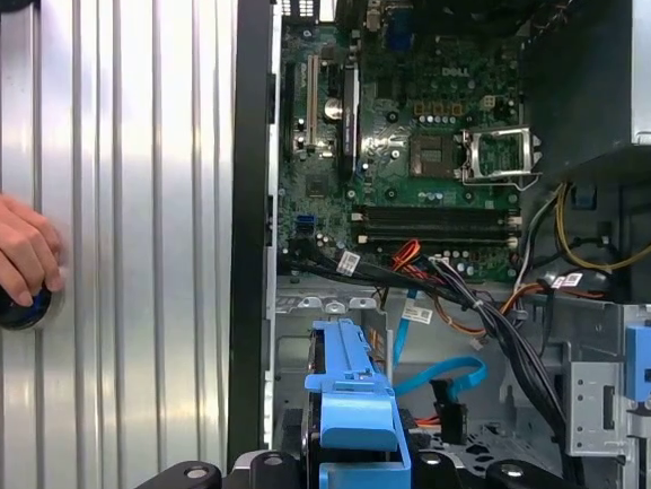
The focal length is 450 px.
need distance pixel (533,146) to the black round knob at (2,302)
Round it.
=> Roughly 49 centimeters in a straight line.
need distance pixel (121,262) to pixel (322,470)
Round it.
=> Roughly 39 centimeters in a straight line.
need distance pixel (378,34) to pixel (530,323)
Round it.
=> Roughly 30 centimeters in a straight line.
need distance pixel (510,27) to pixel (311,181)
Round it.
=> Roughly 21 centimeters in a straight line.
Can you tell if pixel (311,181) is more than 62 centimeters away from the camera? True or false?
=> false
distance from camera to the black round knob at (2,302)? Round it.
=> The depth is 38 centimeters.
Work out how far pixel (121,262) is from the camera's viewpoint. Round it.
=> Around 44 centimeters.
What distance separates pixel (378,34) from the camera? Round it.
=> Close to 43 centimeters.
